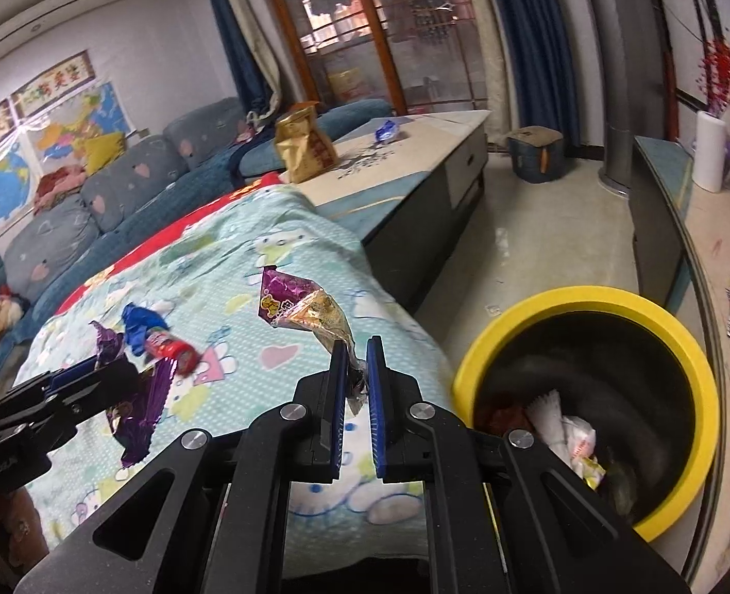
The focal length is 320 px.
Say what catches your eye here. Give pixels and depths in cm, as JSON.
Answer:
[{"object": "yellow-rimmed bin", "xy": [579, 298], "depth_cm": 27.9}]

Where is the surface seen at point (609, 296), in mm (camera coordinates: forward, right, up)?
(262, 258, -5)

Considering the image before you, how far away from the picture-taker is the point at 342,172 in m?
1.02

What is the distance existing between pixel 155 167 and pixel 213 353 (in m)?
2.66

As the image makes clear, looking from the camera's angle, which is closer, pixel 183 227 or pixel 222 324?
pixel 222 324

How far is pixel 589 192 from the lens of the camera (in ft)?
4.09

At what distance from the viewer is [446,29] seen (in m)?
1.56

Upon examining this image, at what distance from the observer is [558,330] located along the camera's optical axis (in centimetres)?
30.1

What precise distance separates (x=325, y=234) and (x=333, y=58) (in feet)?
8.45

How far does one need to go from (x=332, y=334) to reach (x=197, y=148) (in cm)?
297.8

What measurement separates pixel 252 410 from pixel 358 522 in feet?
0.37

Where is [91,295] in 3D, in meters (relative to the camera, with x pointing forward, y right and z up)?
(0.489, -0.578, -0.009)

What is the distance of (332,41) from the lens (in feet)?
6.54

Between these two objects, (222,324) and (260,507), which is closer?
(260,507)

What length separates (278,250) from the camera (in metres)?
0.38

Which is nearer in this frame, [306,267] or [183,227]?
[306,267]

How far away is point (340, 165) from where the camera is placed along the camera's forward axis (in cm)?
108.0

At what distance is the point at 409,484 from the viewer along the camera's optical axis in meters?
0.16
